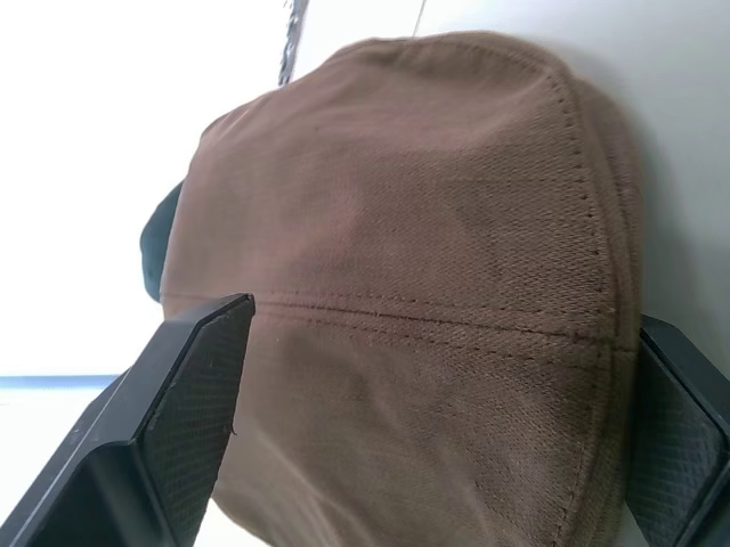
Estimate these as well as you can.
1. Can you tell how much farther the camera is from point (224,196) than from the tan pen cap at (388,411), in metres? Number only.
Not visible.
